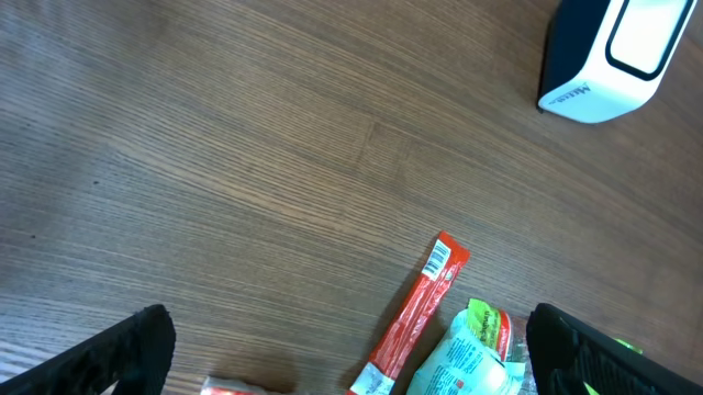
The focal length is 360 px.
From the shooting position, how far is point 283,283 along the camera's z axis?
0.263m

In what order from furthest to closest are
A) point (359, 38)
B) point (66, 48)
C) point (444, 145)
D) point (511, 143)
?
point (511, 143), point (444, 145), point (359, 38), point (66, 48)

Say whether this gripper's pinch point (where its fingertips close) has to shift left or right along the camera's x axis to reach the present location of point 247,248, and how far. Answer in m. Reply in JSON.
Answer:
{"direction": "left", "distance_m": 0.074}

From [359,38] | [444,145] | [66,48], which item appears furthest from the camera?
[444,145]

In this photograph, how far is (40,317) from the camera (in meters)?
0.213

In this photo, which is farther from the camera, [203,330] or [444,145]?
[444,145]

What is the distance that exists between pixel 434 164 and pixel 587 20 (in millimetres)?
182

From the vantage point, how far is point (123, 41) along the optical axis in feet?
0.763

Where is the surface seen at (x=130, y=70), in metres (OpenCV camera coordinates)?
(-0.147, -0.084, 0.233)

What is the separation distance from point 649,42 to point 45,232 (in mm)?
472

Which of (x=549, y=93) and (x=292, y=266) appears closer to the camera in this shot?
(x=292, y=266)

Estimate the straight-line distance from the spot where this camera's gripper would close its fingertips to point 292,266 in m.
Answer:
0.176

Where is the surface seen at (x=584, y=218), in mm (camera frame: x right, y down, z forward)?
(243, 21, 369)

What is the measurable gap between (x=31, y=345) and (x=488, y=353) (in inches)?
12.06

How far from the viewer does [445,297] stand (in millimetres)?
309

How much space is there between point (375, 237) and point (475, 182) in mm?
109

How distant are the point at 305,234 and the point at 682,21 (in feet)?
1.195

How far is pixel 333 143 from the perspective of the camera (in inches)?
10.99

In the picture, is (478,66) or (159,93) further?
(478,66)

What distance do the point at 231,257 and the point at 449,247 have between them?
7.08 inches

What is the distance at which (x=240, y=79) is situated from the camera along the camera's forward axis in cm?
25.7

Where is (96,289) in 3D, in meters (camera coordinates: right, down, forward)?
(-0.162, 0.057, 0.223)

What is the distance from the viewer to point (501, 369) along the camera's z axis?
27.3cm

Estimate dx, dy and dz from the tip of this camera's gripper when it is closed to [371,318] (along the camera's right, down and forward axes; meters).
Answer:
(0.017, 0.063, 0.190)

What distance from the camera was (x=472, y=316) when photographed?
0.306 meters

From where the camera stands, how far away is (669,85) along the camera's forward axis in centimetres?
42.3

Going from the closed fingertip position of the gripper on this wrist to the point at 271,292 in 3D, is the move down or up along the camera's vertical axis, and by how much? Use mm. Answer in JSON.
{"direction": "down", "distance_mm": 35}
